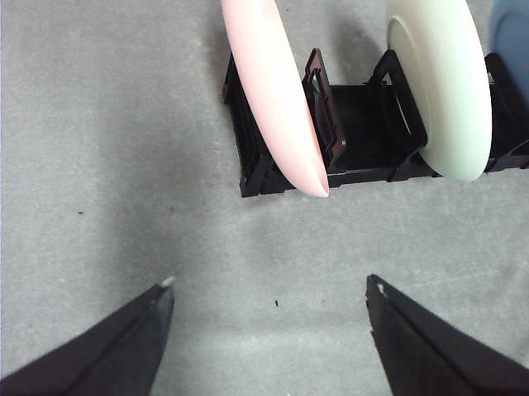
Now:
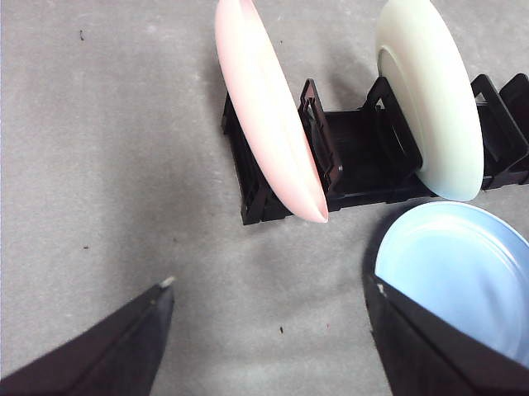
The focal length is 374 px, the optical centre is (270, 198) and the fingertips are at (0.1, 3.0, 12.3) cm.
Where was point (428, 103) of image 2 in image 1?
[438, 77]
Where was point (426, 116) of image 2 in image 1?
[435, 91]
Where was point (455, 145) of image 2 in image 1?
[463, 123]
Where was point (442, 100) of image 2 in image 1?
[453, 74]
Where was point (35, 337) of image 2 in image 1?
[27, 300]
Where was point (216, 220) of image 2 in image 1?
[214, 191]
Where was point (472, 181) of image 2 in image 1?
[477, 161]
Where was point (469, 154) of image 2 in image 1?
[475, 134]
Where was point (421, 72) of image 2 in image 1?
[433, 44]
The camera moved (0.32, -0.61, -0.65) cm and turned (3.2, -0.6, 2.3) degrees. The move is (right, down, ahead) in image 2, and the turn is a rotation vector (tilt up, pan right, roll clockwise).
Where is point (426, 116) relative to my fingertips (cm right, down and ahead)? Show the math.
Same point in image 1: (435, 91)
Lens distortion: small
Without the rotation = (435, 91) rotated by (-3.2, 0.6, -2.3) degrees = (433, 106)
Shift in y = 106 - 116 = -10 px
Pixels from centre = 106 - 198 = -92 px
Depth = (focal length · move down - pixels from centre · move ahead) / shift = (374 · (-0.61) - (-92) · (-0.65)) / (-10) = (-228.14 - 59.8) / (-10) = -287.94 / (-10) = 28.8 cm
Right of the camera = (x - centre x) · depth / focal length = (426 - 270) · 28.8 / 374 = 12.0 cm
Down from the camera = (y - centre y) · depth / focal length = (116 - 198) · 28.8 / 374 = -6.3 cm
Offset = (right, down, depth) - fingertips = (12.0, -6.3, 28.8) - (0.1, 3.0, 12.3) = (11.9, -9.3, 16.5) cm
Between the fingers? no
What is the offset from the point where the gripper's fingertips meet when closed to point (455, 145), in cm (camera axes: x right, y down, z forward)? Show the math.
Same point in image 1: (463, 123)
Lens distortion: small
Without the rotation = (463, 123) rotated by (-3.2, 0.6, -2.3) degrees = (463, 136)
Shift in y = 136 - 145 = -9 px, too small to triangulate
Estimated depth ≈ 28.4 cm
Right of the camera ≈ 13.9 cm
Down from the camera ≈ -4.0 cm
Offset = (right, down, depth) - fingertips = (13.9, -4.0, 28.4) - (0.1, 3.0, 12.3) = (13.8, -7.0, 16.1) cm
Between the fingers? no
